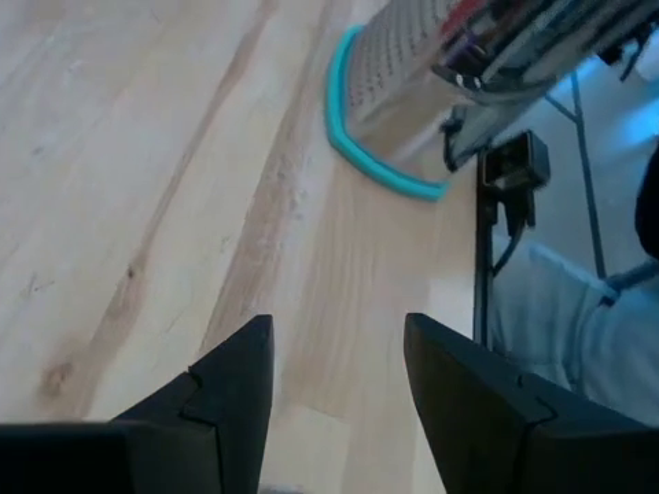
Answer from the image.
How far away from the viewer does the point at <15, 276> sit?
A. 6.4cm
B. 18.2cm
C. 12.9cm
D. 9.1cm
B. 18.2cm
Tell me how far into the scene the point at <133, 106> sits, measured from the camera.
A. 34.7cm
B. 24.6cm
B. 24.6cm
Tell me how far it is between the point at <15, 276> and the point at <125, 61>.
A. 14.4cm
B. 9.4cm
A. 14.4cm
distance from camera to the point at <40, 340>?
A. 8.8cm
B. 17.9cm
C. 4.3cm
B. 17.9cm
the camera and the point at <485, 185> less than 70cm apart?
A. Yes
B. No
A. Yes
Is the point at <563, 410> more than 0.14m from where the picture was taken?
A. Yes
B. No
B. No
